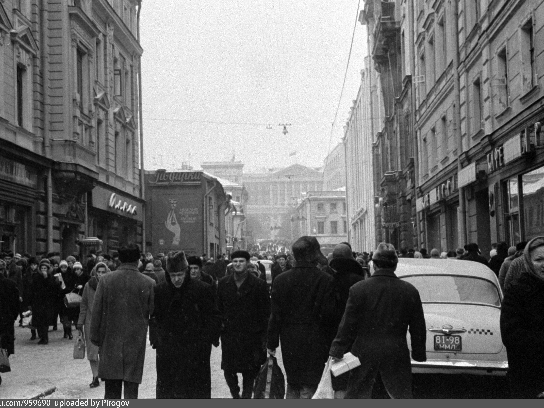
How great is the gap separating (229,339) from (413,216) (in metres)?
31.0

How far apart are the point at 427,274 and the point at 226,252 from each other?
60.7m

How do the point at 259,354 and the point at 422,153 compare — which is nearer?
the point at 259,354

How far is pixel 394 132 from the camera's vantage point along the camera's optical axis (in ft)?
141

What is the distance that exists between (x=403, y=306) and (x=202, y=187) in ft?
145

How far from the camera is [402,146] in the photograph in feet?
131

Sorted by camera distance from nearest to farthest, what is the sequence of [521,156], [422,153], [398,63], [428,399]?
1. [428,399]
2. [521,156]
3. [422,153]
4. [398,63]

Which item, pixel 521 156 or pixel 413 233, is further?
pixel 413 233

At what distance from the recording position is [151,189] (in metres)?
48.4

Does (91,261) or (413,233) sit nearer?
(91,261)

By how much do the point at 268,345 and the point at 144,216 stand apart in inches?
1334

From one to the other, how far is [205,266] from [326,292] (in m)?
14.1

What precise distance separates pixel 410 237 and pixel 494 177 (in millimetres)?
18069

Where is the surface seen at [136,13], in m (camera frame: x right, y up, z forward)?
(-7.08, 9.94, 40.93)

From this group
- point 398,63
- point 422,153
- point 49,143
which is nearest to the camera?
point 49,143

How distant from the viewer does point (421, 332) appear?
632 centimetres

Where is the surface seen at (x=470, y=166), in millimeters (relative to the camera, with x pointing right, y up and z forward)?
(5800, 1082, 23015)

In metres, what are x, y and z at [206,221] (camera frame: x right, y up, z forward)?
(-4.18, -1.13, 50.05)

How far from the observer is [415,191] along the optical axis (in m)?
35.7

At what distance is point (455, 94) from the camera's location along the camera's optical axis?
25.0m

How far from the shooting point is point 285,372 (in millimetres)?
8885

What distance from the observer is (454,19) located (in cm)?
2498

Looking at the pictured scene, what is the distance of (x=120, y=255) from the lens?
7637 millimetres
